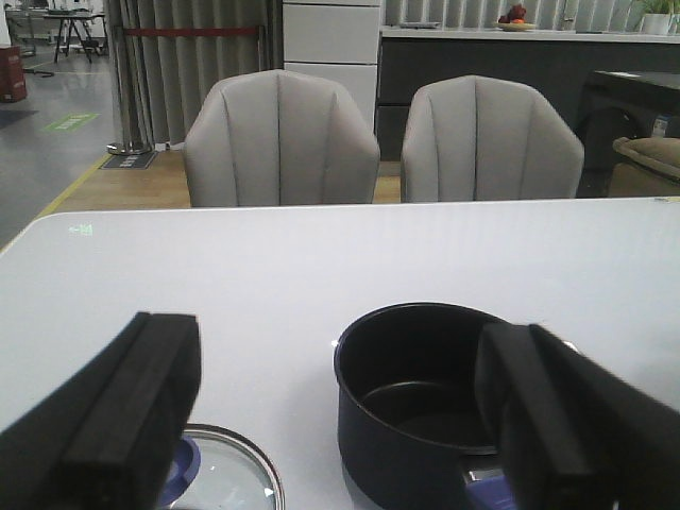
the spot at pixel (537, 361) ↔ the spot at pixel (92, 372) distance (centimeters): 7.5
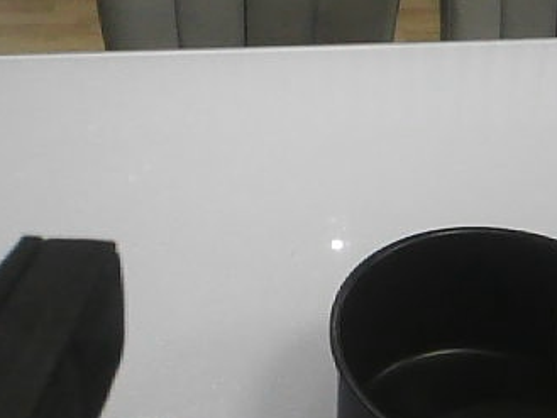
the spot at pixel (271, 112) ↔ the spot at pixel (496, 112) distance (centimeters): 21.5
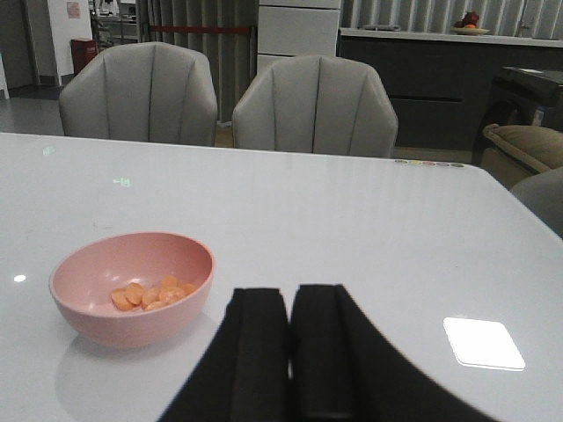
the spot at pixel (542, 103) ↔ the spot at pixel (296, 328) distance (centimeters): 185.3
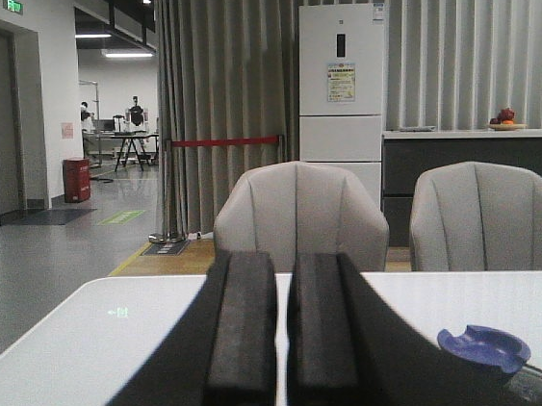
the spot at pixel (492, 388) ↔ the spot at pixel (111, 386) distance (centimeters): 55.1
